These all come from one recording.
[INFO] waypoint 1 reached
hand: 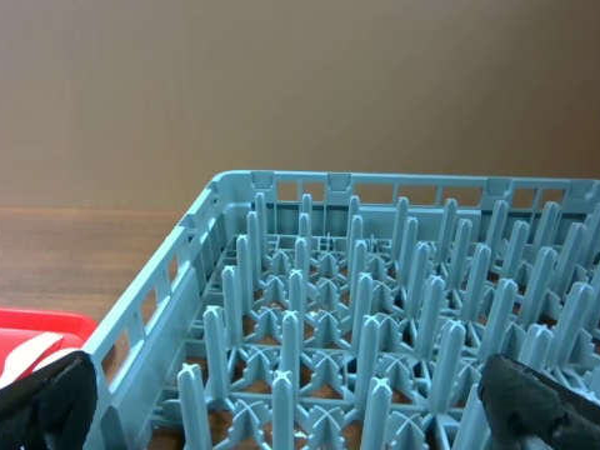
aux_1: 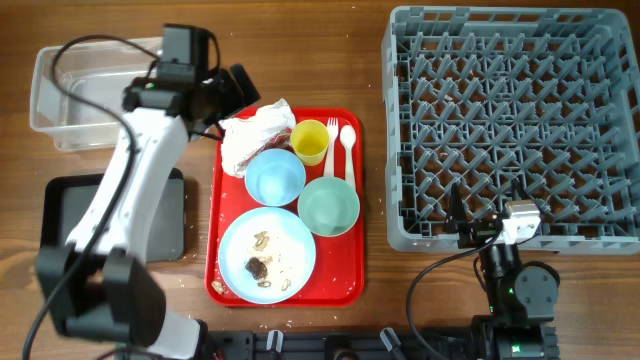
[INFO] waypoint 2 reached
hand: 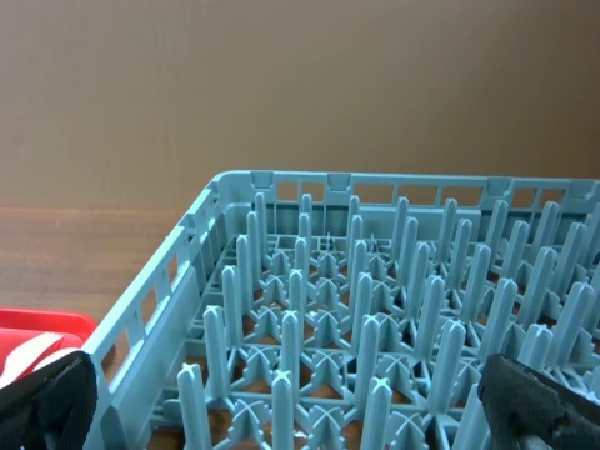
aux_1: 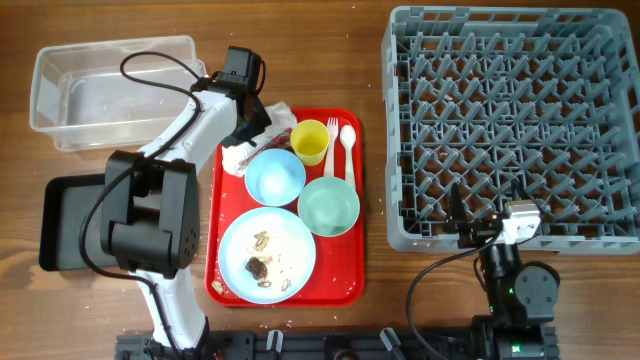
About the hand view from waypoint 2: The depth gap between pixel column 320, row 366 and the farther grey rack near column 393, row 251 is 164 millimeters.
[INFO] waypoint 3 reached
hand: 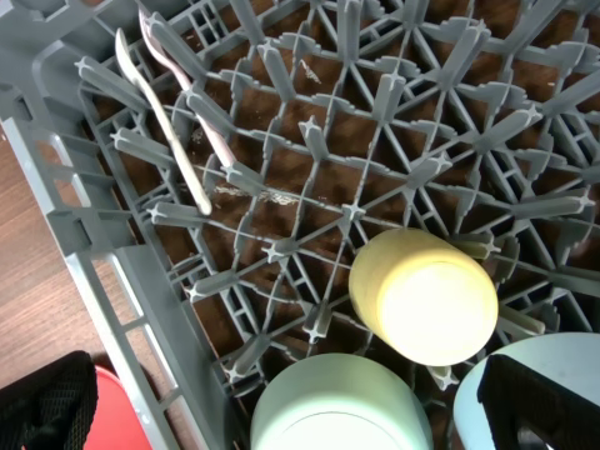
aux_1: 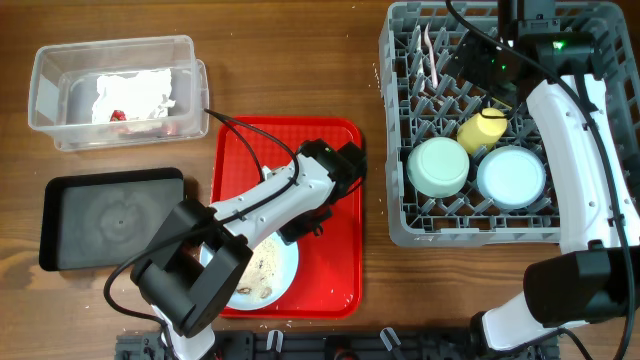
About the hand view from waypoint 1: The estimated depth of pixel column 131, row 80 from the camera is 563 millimeters.
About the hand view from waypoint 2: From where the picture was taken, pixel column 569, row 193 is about 479 millimeters away.
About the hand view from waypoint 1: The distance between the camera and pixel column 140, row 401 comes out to 263 millimeters.
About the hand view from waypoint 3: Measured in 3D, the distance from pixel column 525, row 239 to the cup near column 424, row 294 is 147 millimeters.
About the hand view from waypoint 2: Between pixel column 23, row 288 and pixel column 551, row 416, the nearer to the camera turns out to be pixel column 551, row 416.
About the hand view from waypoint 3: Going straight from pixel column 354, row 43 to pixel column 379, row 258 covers 150 millimeters.
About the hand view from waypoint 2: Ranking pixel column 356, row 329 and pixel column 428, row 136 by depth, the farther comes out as pixel column 428, row 136.
